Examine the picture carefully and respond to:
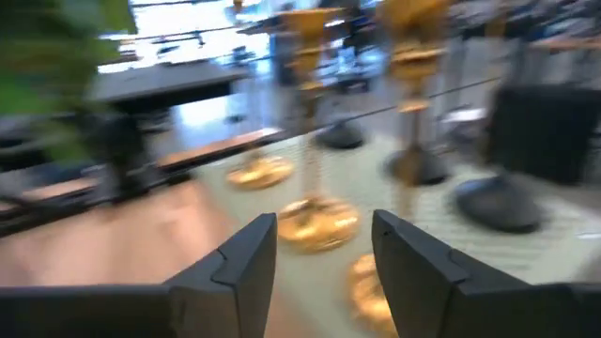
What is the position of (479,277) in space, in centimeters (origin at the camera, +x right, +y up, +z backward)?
(3.7, -2.2, -6.1)

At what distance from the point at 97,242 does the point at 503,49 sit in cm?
277.3

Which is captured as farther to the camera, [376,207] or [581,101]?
[581,101]

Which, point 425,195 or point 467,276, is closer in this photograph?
point 467,276

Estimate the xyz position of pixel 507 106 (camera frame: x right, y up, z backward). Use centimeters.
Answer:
(136.8, 41.7, -196.1)

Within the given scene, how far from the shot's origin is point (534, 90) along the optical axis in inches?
74.27

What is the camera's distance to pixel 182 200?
1.963 feet

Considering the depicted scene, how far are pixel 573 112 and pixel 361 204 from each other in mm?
2130

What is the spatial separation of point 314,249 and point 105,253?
0.407 metres

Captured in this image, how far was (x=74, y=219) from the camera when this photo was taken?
0.569 m

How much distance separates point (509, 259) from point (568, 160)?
7.242 feet

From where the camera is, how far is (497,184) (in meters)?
0.238

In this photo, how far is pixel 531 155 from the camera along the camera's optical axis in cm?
195.0

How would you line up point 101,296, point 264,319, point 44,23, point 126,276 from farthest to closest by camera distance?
point 126,276 > point 44,23 > point 264,319 > point 101,296

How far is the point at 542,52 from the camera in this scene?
6.940 ft

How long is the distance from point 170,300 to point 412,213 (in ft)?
0.830

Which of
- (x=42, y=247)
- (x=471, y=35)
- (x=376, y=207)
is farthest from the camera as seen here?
(x=471, y=35)

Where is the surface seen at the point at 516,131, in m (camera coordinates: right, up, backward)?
(1.437, 0.253, -1.971)

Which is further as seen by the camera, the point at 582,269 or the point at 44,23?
the point at 582,269

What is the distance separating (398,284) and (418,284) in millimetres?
11

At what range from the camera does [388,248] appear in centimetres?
9.0

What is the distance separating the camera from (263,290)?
81 millimetres

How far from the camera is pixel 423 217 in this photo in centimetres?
25.2
